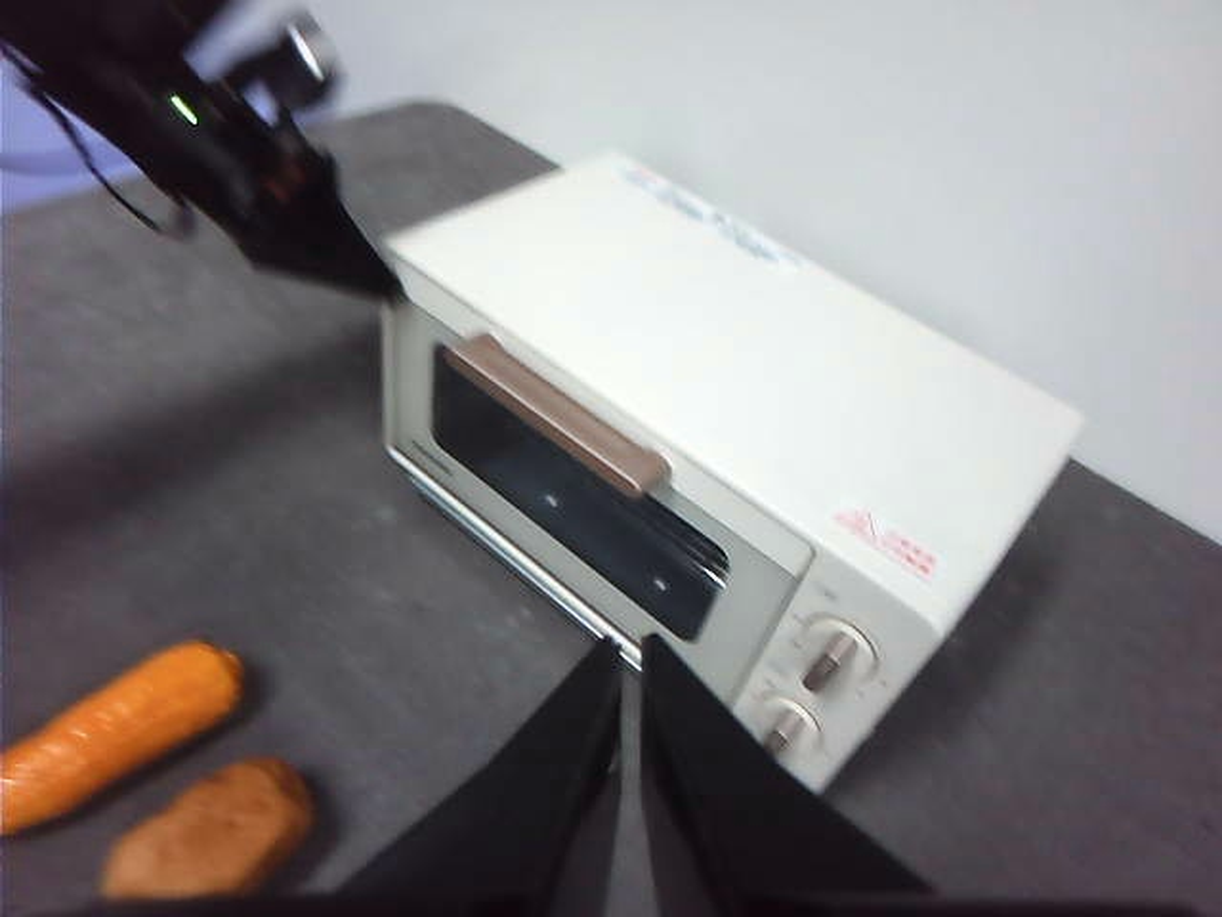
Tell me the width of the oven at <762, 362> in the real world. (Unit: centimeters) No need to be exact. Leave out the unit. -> 35
